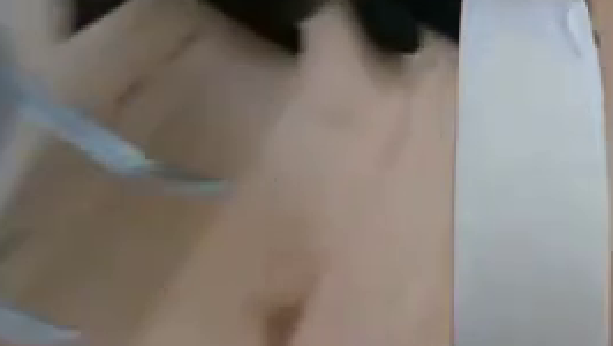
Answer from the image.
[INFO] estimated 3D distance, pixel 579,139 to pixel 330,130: 26.5 centimetres
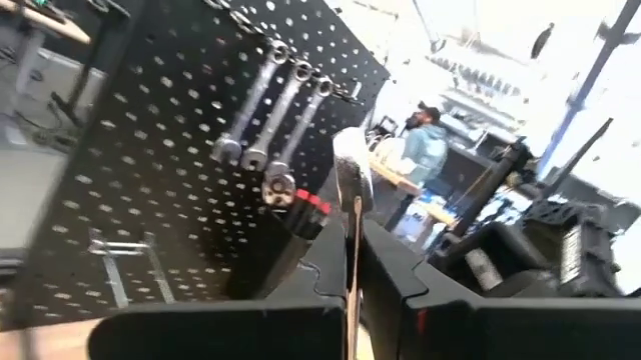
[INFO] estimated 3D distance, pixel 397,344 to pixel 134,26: 27.1 centimetres
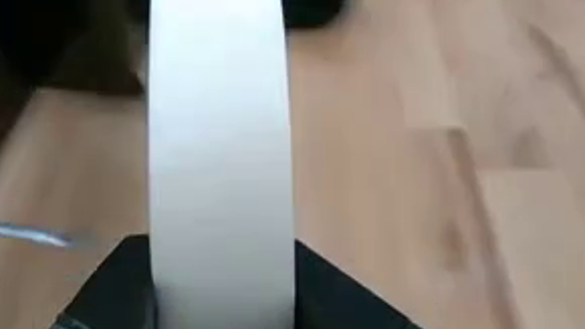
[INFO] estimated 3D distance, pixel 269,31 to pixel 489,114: 32.6 centimetres
